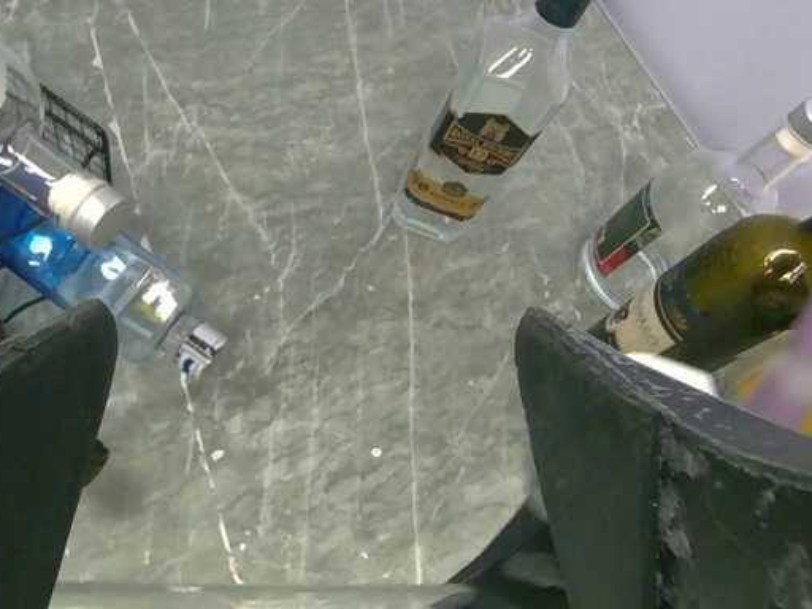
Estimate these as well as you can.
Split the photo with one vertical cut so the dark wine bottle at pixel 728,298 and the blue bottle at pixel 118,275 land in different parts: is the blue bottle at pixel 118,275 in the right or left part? left
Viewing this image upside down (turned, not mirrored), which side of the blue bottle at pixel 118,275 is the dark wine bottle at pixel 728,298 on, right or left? left
